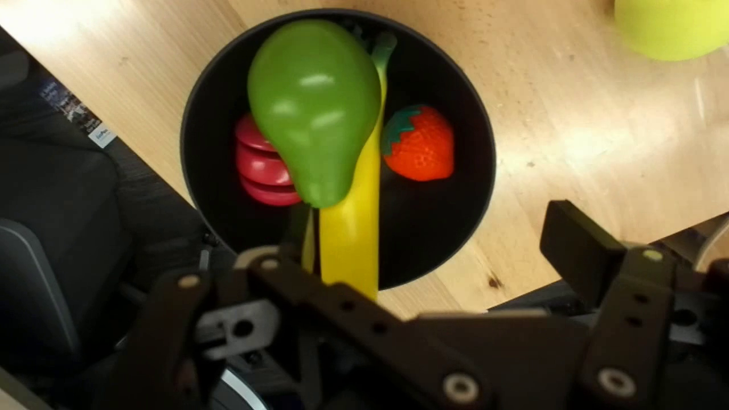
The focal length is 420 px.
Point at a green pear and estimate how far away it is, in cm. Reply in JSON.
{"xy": [315, 102], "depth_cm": 18.7}
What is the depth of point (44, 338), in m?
1.11
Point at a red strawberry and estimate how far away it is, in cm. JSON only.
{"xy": [424, 142], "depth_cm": 23.8}
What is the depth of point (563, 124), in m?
0.28
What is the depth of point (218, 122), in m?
0.24
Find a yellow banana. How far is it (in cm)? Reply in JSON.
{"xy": [351, 238], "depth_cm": 25.1}
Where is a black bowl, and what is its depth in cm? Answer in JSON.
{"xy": [438, 228], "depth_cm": 27.3}
